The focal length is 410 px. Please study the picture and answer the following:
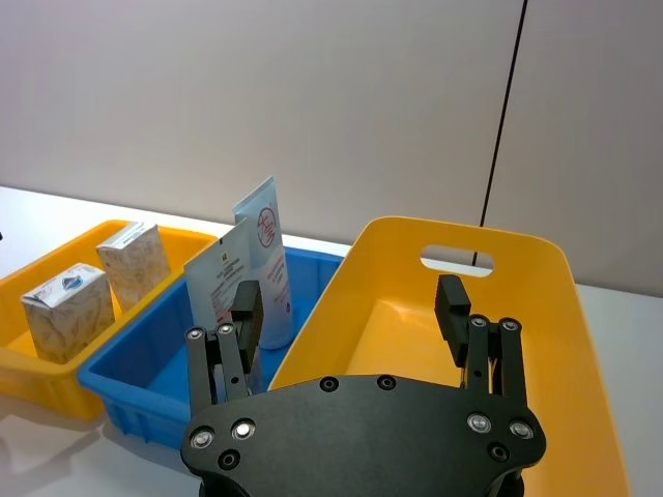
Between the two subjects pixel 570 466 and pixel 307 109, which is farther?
pixel 307 109

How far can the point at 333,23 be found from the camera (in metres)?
0.465

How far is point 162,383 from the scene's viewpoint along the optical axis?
1.344 feet

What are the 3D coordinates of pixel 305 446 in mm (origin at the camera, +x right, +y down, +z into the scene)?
(-7, 52, 106)

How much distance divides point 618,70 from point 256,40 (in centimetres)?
40.2

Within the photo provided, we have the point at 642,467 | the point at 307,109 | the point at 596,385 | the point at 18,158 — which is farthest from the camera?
the point at 18,158

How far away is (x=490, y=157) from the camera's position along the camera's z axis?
0.470 metres

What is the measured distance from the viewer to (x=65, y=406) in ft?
1.196

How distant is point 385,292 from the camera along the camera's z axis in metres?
0.502

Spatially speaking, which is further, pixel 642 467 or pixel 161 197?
pixel 161 197

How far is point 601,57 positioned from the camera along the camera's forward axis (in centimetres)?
38.9

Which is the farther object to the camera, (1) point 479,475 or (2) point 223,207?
(2) point 223,207

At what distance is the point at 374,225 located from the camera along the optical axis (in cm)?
42.0

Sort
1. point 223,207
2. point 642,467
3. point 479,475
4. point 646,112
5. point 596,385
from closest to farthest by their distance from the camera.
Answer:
1. point 479,475
2. point 596,385
3. point 642,467
4. point 646,112
5. point 223,207

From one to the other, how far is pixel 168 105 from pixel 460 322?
596mm

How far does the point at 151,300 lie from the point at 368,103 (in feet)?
1.099

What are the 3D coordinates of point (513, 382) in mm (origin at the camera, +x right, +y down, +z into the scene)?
(62, 47, 139)

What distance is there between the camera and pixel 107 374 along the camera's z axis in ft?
1.149

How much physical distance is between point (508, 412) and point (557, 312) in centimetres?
26.2

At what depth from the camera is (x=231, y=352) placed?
15.0cm

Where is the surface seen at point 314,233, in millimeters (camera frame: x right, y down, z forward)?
(-31, -20, 650)

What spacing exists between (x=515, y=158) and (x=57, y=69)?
0.705 m

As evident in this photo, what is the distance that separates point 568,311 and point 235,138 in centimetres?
48.5
